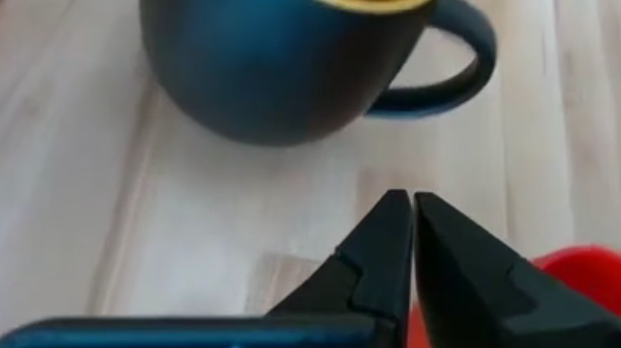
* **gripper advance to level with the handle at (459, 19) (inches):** 3
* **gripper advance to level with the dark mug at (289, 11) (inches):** 2
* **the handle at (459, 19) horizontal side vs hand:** right
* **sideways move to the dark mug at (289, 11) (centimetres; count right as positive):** -3
